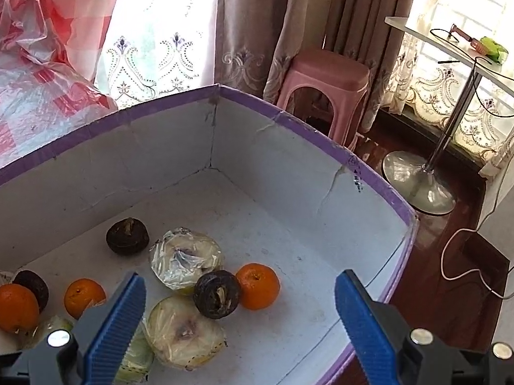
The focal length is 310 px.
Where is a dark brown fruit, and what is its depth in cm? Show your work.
Position in the image: (216, 296)
Edges: (195, 305), (238, 283)
Span in the image = sqrt((238 - 195)^2 + (305 - 283)^2) = 48 px
Real span ≈ 3.8 cm
Depth = focal length * real span / span in the image = 310 * 3.8 / 48 = 24.5 cm
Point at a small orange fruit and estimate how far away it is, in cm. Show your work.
Position in the image: (260, 284)
Edges: (255, 263), (261, 308)
Span in the image = sqrt((261 - 255)^2 + (308 - 263)^2) = 45 px
Real span ≈ 3.9 cm
Depth = focal length * real span / span in the image = 310 * 3.9 / 45 = 26.9 cm
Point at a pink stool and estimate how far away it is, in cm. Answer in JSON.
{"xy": [340, 78], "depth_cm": 95.6}
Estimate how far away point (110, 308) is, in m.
0.09
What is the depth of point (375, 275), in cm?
25.8
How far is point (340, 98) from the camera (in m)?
0.98
